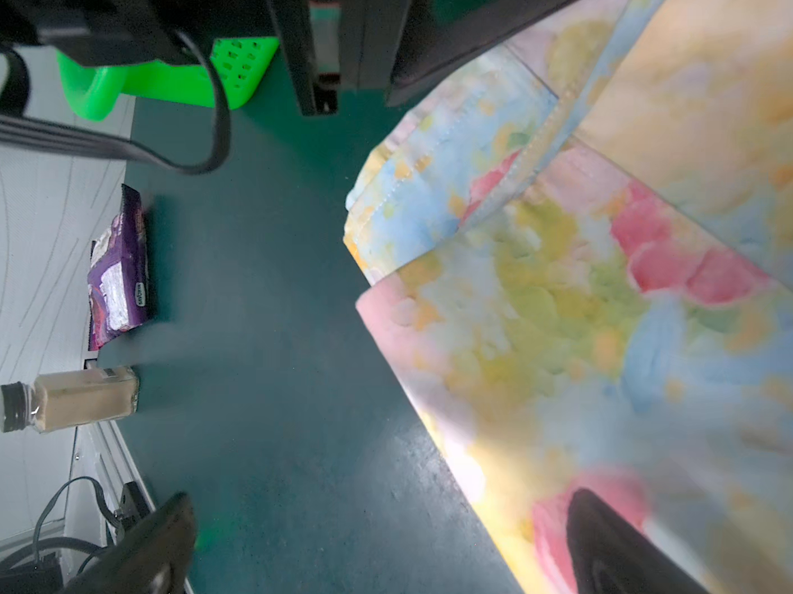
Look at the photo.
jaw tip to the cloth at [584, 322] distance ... 9.1cm
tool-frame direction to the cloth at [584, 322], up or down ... up
